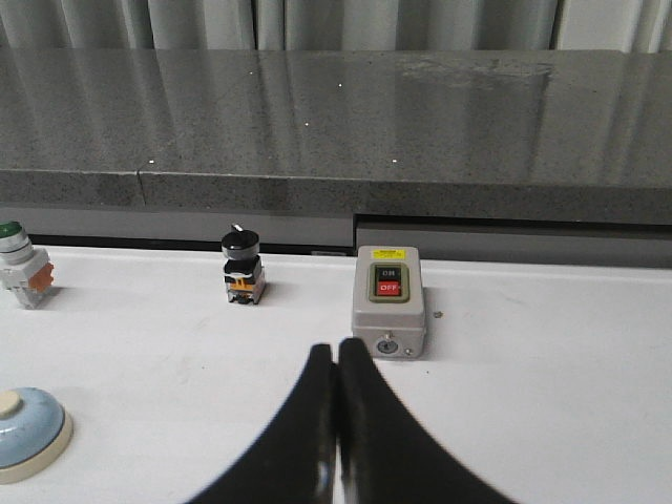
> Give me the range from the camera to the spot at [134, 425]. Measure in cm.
I'd estimate 37.6 cm.
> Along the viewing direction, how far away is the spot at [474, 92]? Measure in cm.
The camera is 77.4 cm from the spot at [474, 92].
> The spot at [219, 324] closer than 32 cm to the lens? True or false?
False
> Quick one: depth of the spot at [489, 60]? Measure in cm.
Estimated at 96.3 cm.
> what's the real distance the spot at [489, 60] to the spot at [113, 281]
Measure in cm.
About 76.9 cm, straight-line.
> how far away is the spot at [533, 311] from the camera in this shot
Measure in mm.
Looks like 479 mm.
